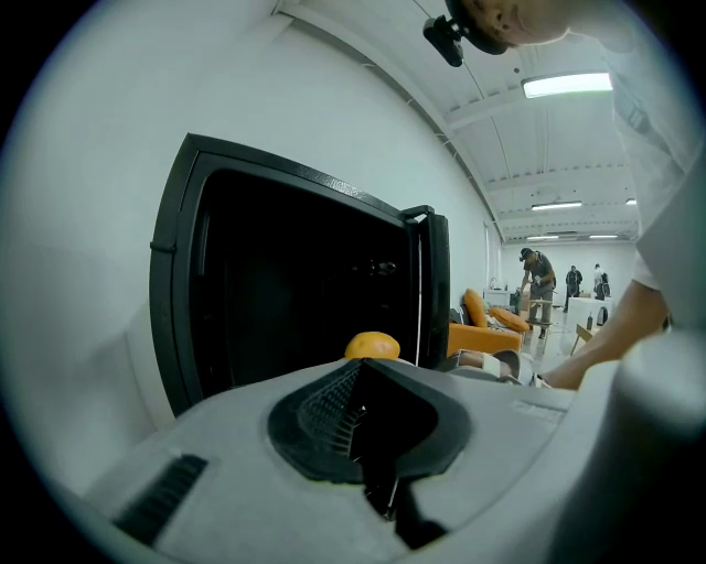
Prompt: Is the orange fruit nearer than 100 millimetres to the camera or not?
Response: No.

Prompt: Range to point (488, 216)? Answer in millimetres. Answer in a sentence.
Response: The distance from the camera to point (488, 216) is 3127 millimetres.

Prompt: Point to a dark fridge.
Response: (288, 288)

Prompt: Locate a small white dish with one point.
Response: I don't see a small white dish.

